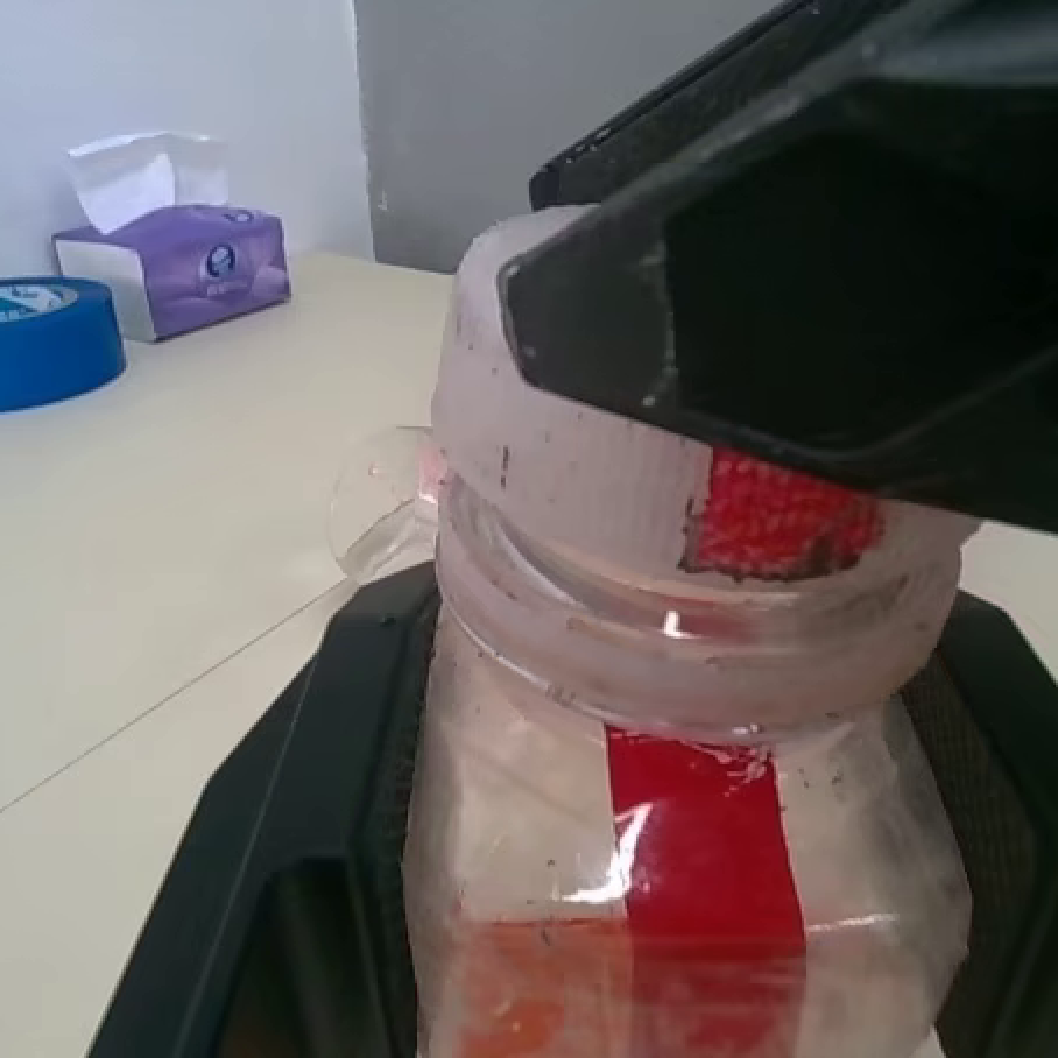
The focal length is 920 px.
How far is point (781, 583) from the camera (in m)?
0.058
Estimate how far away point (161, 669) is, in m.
0.292
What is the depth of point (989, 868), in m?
0.062
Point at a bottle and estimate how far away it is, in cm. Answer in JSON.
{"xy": [683, 872], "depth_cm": 6.1}
